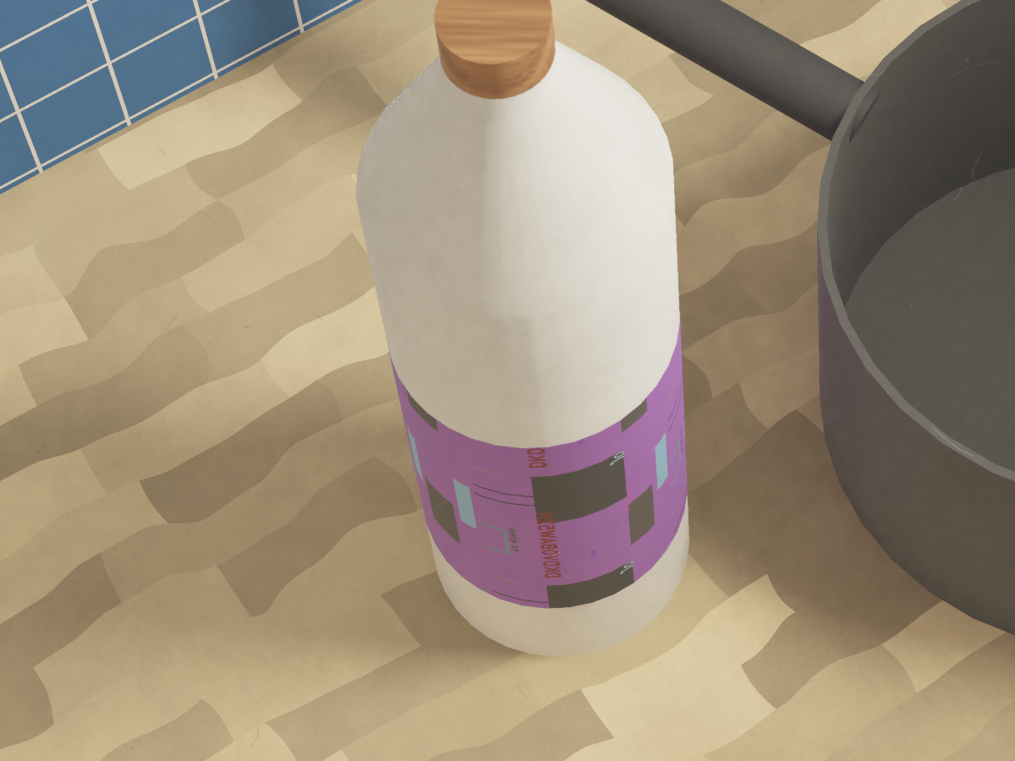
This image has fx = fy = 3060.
Compare the depth of the bottle at pixel column 534, row 328 and the spot at column 781, row 45. Which is farther? The spot at column 781, row 45.
Straight-line distance, the spot at column 781, row 45 to the spot at column 364, row 273? No need to be exact. Around 192 millimetres.
I want to know how far the spot at column 203, row 131 is from the camera. No need to be exact. Around 1136 millimetres.
Along the viewing direction, how far away is the spot at column 268, row 266? No need to be exact. Around 1107 millimetres.
I need to know: is the spot at column 364, row 273 over 2000 millimetres from the camera? Nope.
camera to the spot at column 644, row 746 distance pls
No need to be exact. Around 1009 millimetres.
